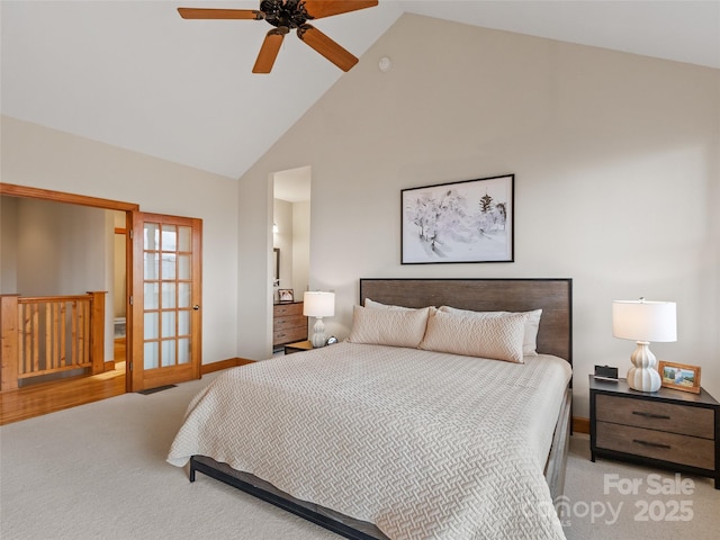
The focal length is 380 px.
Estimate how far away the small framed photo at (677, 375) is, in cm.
254.5
